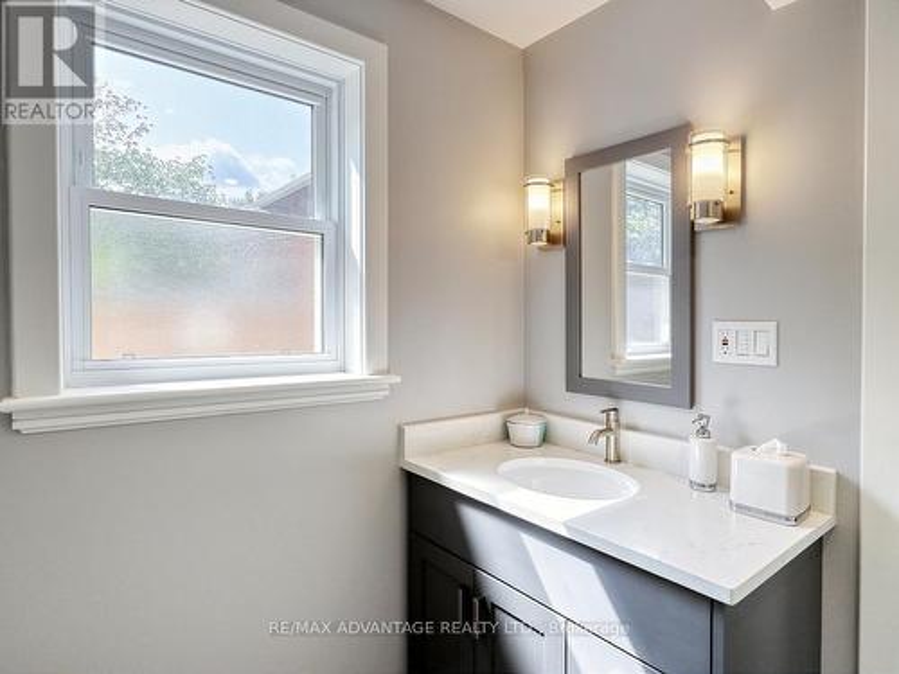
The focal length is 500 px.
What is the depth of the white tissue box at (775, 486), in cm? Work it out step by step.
Opposite edges: (772, 439), (773, 520)
Real size ≈ 18.1 cm
Size in pixels = √((773 − 772)² + (520 − 439)²) = 81 px
Distance = focal length × real size ÷ size in pixels = 500 × 18.1 ÷ 81 = 111.7 cm
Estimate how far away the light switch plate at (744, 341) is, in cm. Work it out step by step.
Opposite edges: (712, 343), (777, 343)
Real size ≈ 17.1 cm
Size in pixels = 777 − 712 = 65 px
Distance = focal length × real size ÷ size in pixels = 500 × 17.1 ÷ 65 = 131.5 cm
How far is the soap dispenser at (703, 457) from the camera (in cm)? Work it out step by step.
Opposite edges: (702, 412), (702, 491)
Real size ≈ 20.3 cm
Size in pixels = 491 − 412 = 79 px
Distance = focal length × real size ÷ size in pixels = 500 × 20.3 ÷ 79 = 128.5 cm
